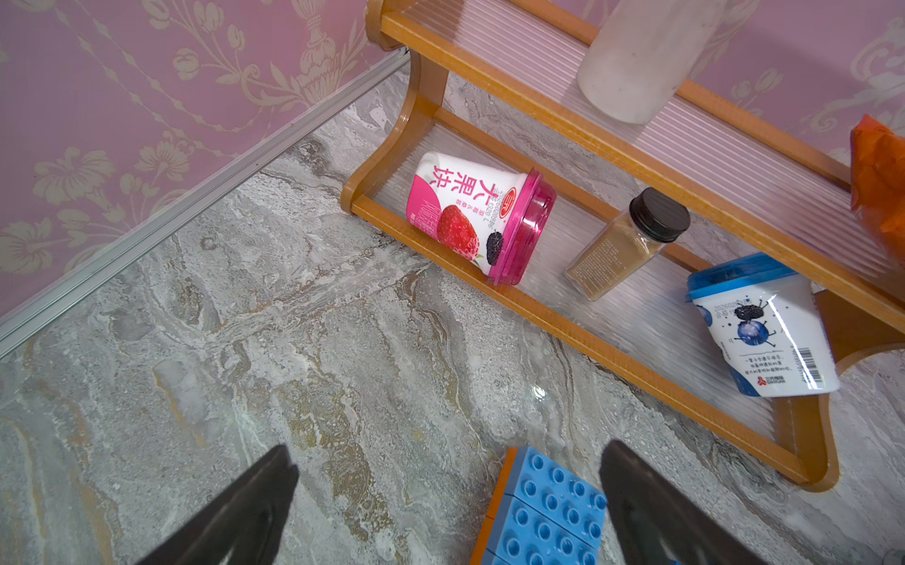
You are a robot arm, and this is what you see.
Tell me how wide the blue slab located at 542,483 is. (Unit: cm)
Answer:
3.2 cm
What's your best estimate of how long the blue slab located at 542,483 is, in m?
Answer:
0.068 m
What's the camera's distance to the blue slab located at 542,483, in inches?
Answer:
8.4 in
